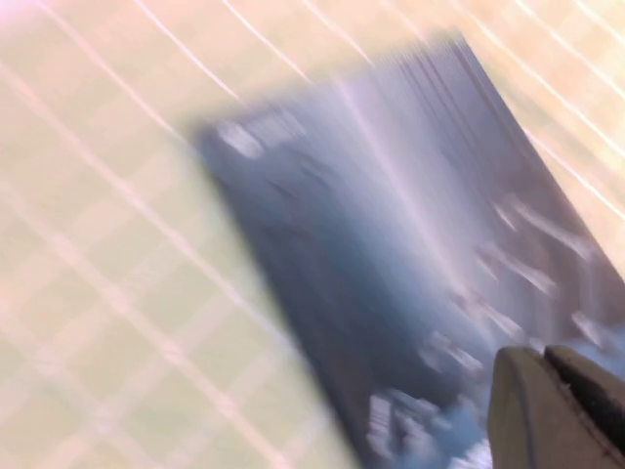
[INFO] measured depth of point (x=257, y=321): 371 millimetres
[INFO] shallower of point (x=114, y=149) and point (x=573, y=132): point (x=114, y=149)
[INFO] depth of point (x=530, y=197): 452 millimetres
[INFO] lens-to-point (x=382, y=276) distance: 390 millimetres
[INFO] point (x=286, y=395) range from camera: 355 millimetres
[INFO] depth to point (x=116, y=156): 403 millimetres
